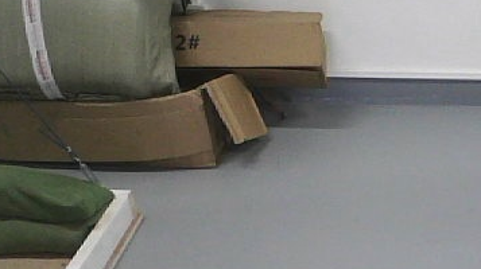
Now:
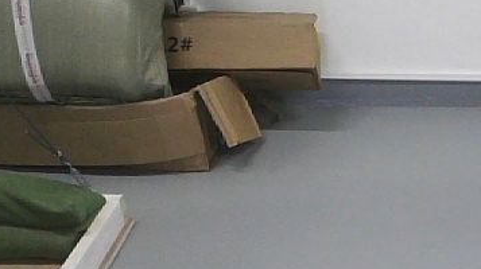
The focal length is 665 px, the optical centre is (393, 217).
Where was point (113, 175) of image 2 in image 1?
[122, 171]
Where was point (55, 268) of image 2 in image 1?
[65, 261]
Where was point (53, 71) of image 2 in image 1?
[62, 69]
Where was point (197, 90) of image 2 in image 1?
[204, 88]
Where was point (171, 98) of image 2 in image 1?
[179, 96]
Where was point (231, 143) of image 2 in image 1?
[237, 140]
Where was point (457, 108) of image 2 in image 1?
[462, 106]
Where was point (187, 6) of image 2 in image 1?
[195, 4]
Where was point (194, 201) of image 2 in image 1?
[201, 197]
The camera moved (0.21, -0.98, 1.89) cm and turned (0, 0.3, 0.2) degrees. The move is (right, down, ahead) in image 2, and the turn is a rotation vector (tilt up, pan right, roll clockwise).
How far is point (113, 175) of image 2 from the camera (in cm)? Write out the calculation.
Match in image 1: (122, 171)
Lens distortion: small
Without the rotation = (122, 171) rotated by (0, -0.3, -0.2) degrees = (118, 172)
Disparity in x = 118 - 113 = 5 px, too small to triangulate
Depth by eye ≈ 209.1 cm
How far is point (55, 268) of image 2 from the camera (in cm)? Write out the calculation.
Match in image 1: (65, 261)
Lens distortion: small
Without the rotation = (65, 261) rotated by (0, -0.3, -0.2) degrees = (61, 262)
Disparity in x = 61 - 55 = 6 px, too small to triangulate
Depth by eye ≈ 163.7 cm
